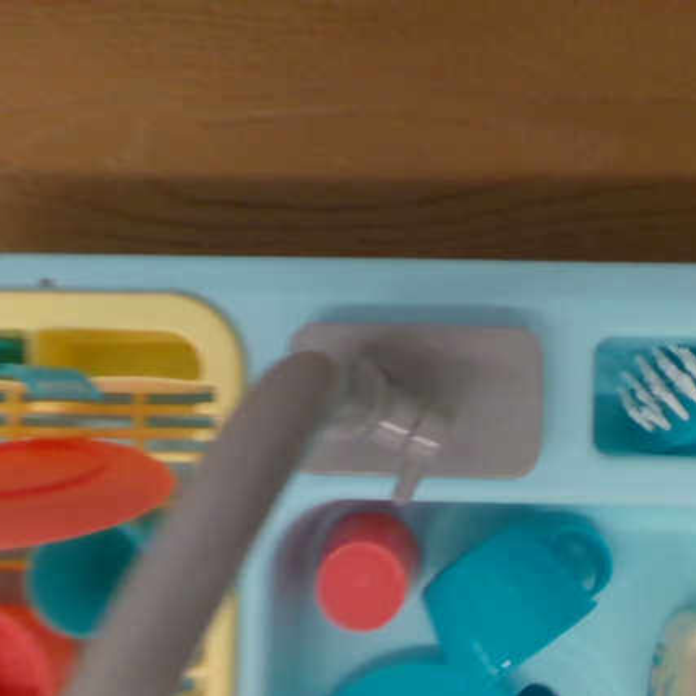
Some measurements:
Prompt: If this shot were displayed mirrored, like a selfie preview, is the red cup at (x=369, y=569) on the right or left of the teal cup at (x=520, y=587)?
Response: right

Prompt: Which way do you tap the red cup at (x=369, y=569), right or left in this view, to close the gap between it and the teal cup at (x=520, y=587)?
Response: right

